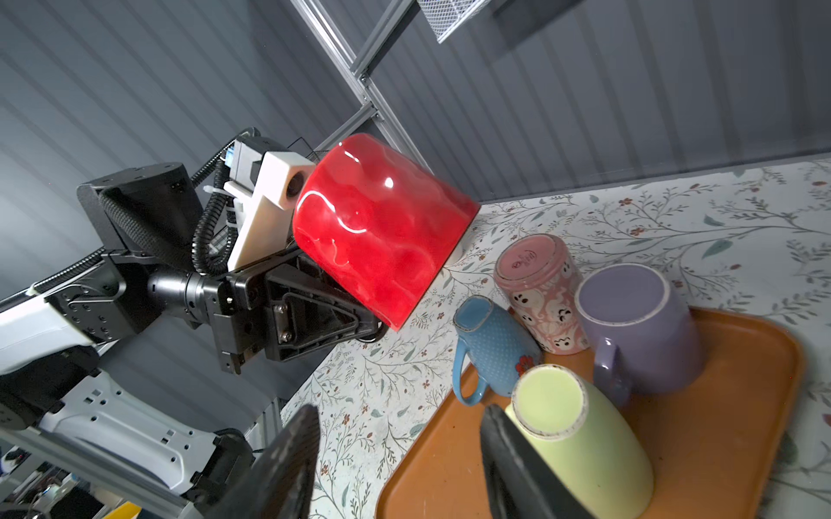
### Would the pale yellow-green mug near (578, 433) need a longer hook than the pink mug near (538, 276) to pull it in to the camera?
no

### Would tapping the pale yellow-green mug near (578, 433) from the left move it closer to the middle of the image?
no

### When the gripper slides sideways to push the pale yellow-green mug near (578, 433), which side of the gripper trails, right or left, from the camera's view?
left

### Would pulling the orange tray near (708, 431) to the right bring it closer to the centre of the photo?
no

